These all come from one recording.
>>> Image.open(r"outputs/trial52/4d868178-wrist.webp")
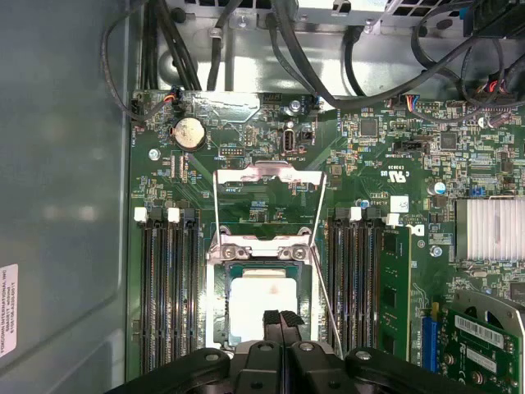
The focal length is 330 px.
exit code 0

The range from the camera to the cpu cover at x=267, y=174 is 21.4 cm.
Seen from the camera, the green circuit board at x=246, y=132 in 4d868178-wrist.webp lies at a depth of 22.2 cm.
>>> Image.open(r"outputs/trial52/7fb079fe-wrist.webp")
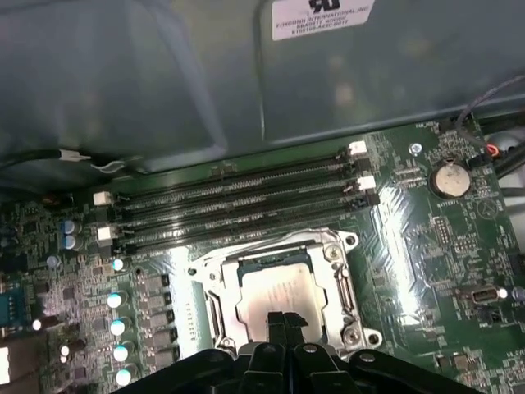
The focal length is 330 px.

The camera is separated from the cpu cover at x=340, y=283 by 18.2 cm.
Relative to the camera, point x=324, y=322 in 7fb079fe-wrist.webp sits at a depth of 17.8 cm.
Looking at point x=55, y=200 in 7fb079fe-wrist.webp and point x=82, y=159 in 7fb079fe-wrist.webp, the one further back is point x=55, y=200 in 7fb079fe-wrist.webp.
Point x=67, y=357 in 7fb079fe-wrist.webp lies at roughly 18.2 cm from the camera.
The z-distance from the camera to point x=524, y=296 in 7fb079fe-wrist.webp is 18.2 cm.
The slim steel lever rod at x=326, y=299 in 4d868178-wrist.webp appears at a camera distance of 22.0 cm.
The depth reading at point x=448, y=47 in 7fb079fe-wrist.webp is 12.6 cm.
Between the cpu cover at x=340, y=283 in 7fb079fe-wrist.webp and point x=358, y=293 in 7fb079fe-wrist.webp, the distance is 1.4 cm.
